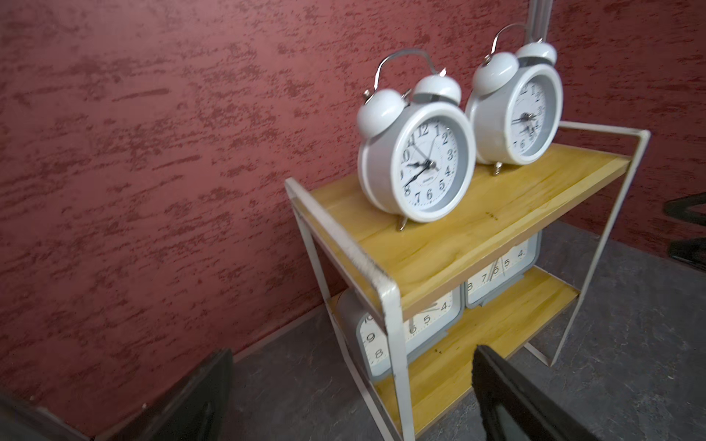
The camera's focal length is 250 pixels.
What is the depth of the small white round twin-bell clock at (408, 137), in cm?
18.2
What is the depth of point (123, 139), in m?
0.33
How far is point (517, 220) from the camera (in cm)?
19.5
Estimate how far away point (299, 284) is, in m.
0.57
